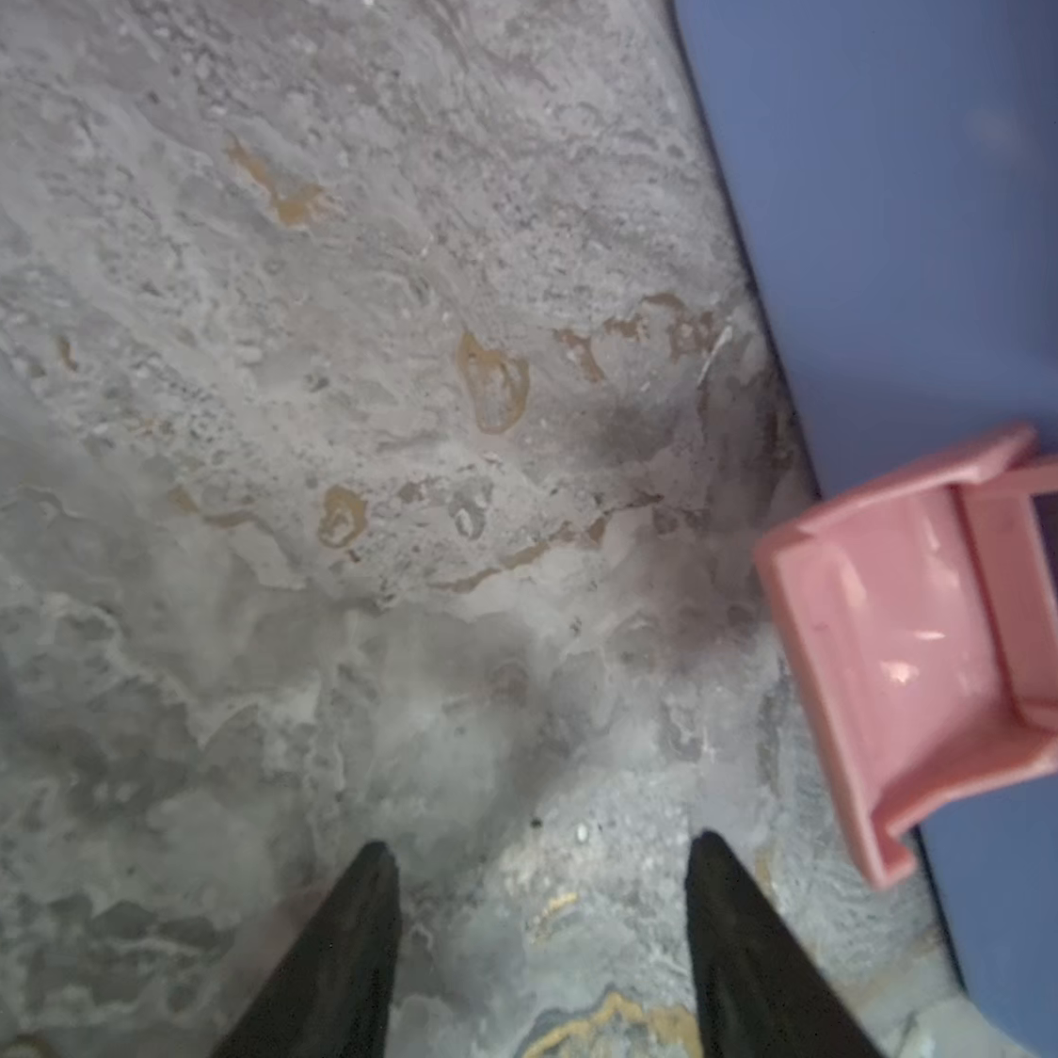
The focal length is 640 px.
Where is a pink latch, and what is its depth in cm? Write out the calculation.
Location: (907, 581)
Edges: (934, 455), (1042, 774)
Apparent size = √((1042 - 934)² + (774 - 455)²) = 337 px
Physical size ≈ 4.8 cm
Distance from the camera = focal length · physical size / apparent size = 640 · 4.8 / 337 = 9.1 cm
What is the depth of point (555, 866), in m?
0.114
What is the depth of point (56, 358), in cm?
8.7
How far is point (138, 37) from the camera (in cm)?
9.2
